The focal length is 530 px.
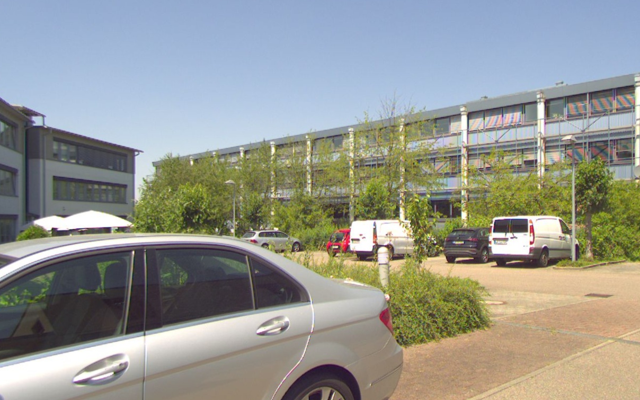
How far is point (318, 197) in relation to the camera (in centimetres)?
4506

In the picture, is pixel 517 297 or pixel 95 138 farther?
pixel 95 138

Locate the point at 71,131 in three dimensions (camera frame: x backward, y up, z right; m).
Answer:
(-46.04, 5.72, -21.52)

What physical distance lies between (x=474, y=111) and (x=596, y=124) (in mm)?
8968

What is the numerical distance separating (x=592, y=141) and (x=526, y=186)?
10.8m

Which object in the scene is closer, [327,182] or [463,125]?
[463,125]

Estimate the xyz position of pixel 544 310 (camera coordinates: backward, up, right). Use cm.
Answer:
(-923, -189, 399)

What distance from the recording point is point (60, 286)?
140 inches

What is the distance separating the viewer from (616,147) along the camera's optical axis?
32464 millimetres

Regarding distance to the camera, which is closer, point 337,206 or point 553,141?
point 553,141

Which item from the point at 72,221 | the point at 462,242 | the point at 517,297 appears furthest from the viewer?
the point at 72,221

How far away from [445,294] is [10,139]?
3983 cm

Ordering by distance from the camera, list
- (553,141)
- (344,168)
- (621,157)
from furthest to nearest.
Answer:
(344,168), (553,141), (621,157)

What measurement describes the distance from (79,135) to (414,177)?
31114 millimetres

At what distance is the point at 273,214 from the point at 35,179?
19.4 m

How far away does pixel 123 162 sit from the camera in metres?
56.2

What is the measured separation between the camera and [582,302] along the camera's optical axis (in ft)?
34.2

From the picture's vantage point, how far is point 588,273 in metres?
16.3

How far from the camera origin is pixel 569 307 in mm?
9608

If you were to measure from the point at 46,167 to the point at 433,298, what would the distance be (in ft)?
145

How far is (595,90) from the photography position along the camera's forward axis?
1317 inches

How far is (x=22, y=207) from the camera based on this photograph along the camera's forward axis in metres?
39.8

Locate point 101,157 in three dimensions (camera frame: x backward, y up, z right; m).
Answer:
(-52.13, 4.01, -21.46)
